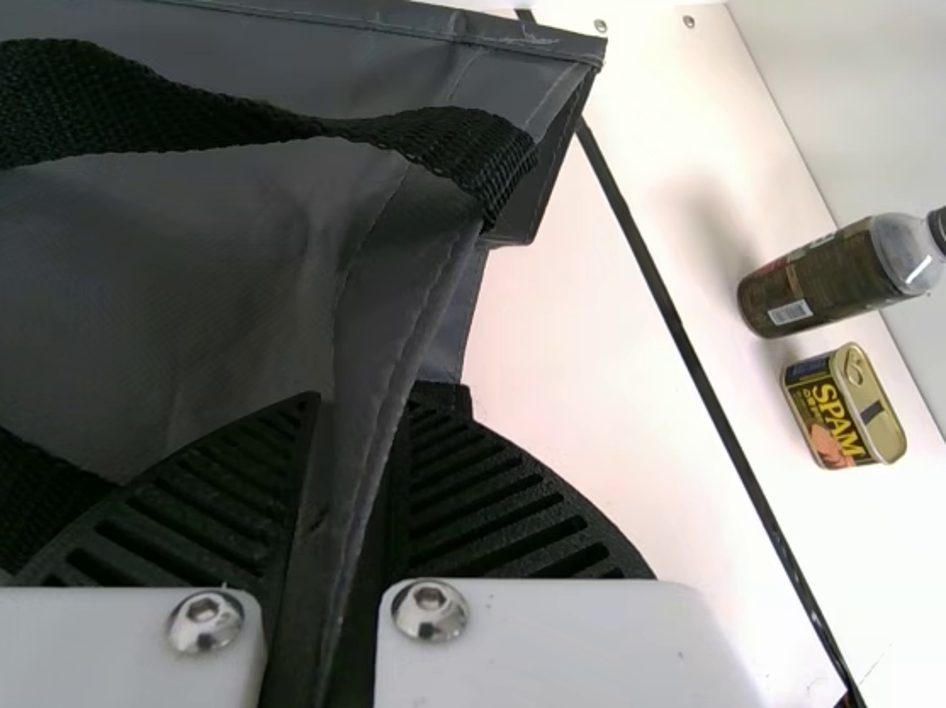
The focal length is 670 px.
the can grip opening - 7.0 centimeters
